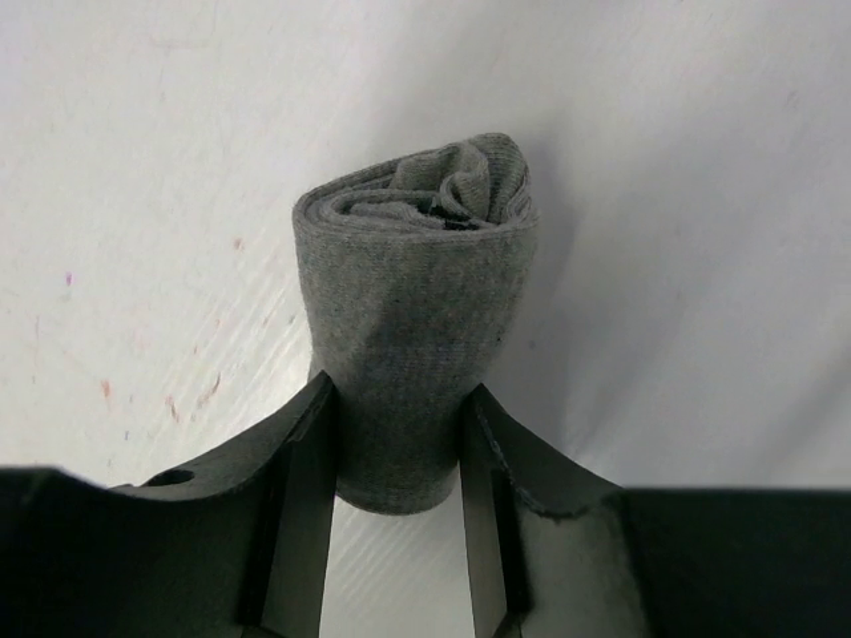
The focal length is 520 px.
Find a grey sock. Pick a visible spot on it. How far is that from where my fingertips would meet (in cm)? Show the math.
Where the fingertips would meet: pixel (402, 384), depth ≈ 14.9 cm
Grey sock: pixel (415, 246), depth ≈ 10.0 cm
Ahead = object depth - fingertip depth = 10.0 - 14.9 = -4.9 cm
Right of the fingertips ≈ 0.4 cm
Down from the fingertips ≈ -3.2 cm
Straight-line distance = √(ahead² + right² + down²) = √((-4.9)² + 0.4² + (-3.2)²) = 5.9 cm
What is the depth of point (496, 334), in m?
0.12
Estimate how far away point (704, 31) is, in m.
0.15
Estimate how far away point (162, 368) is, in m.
0.18
